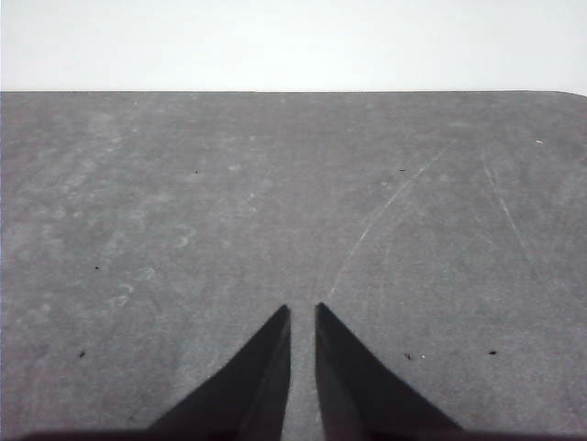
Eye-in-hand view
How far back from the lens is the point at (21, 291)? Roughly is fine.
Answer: I'd say 0.29 m.
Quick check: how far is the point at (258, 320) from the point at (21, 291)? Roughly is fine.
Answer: Estimated: 0.17 m.
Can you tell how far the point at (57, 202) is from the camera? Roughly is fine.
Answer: The camera is 0.39 m from the point at (57, 202).
